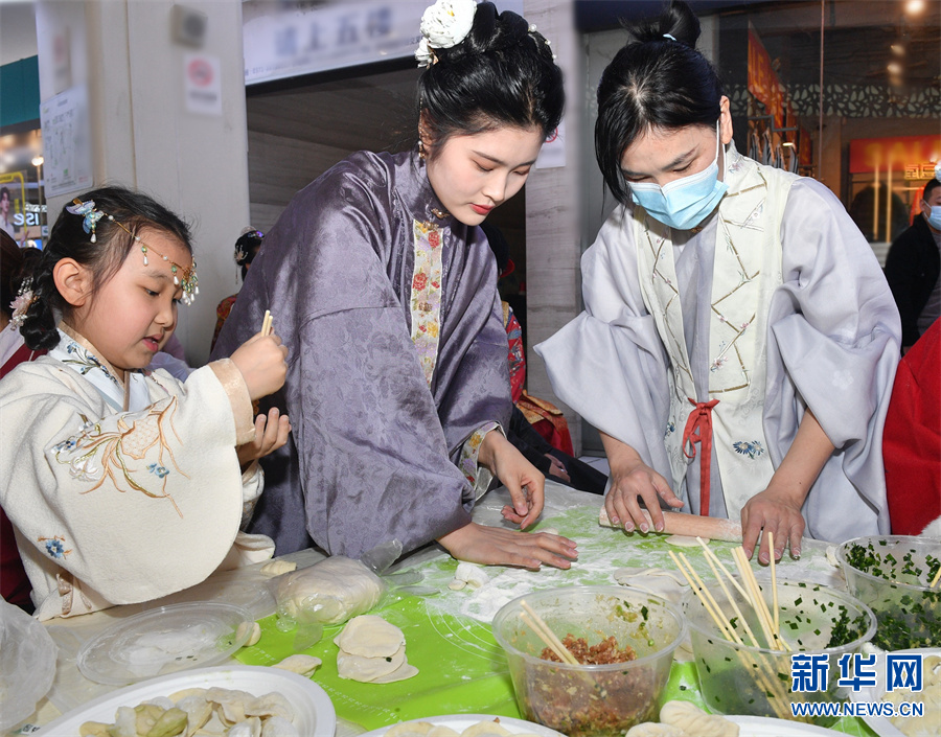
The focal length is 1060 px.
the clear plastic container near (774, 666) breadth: 17.4 cm
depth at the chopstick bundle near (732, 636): 101.8 cm
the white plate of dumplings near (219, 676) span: 28.5 cm
